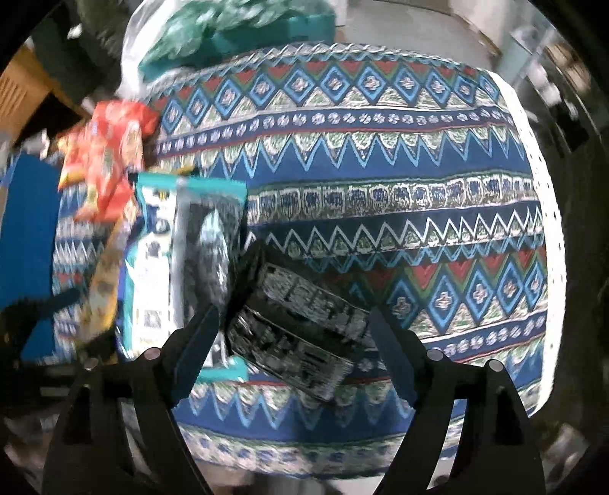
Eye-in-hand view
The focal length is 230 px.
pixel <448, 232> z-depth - 15.8 cm
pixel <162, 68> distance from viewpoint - 26.2 cm
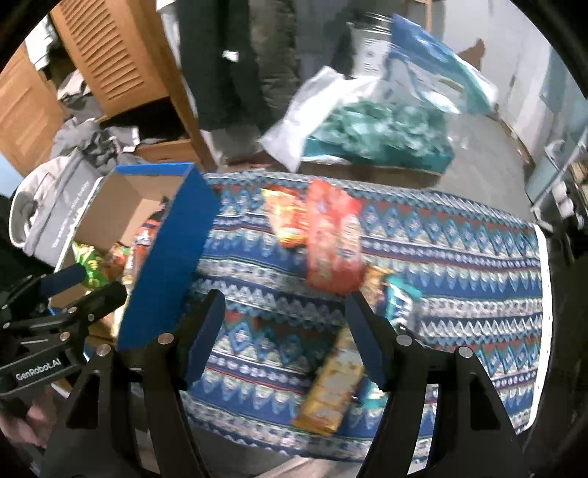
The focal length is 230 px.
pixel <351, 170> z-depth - 46.9 cm
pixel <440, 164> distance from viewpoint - 40.7 cm
